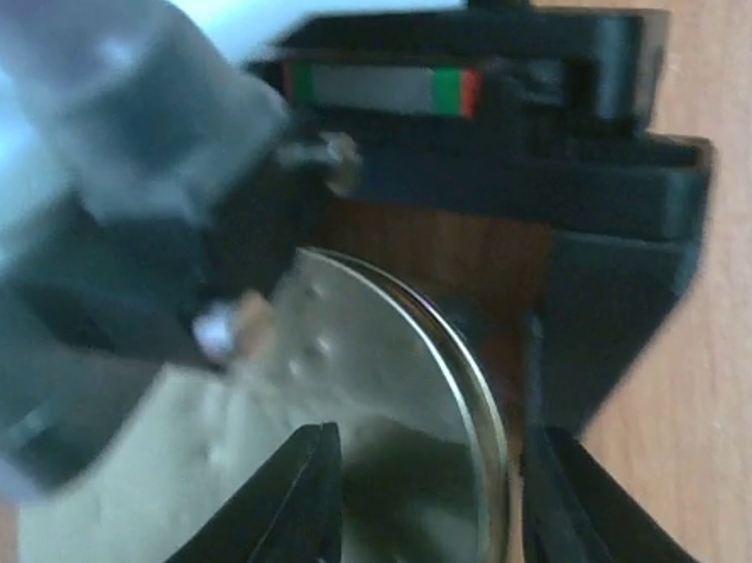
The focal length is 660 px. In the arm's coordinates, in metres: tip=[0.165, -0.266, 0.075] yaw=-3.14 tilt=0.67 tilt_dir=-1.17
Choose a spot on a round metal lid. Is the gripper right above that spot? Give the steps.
Round metal lid: pixel (364, 357)
Going straight down, the gripper lands at: (436, 468)
Gap right in the image ≈ -0.011 m
Gap up in the image ≈ 0.016 m
Image right, in the arm's axes = (cos(yaw), sin(yaw)) = (cos(-3.14), sin(-3.14)) = (-1.000, -0.002)
Image up, in the arm's axes = (-sin(yaw), cos(yaw)) = (0.002, -1.000)
Move = gap right * image right + gap up * image up = -0.011 * (-1.000, -0.002) + 0.016 * (0.002, -1.000) = (0.011, -0.016) m
Target = tip + move = (0.165, -0.266) + (0.011, -0.016) = (0.176, -0.282) m
Distance to move = sqrt(0.011^2 + (-0.016)^2) = 0.019 m
Lined up (within 0.02 m)? 0.019 < 0.02, so yes
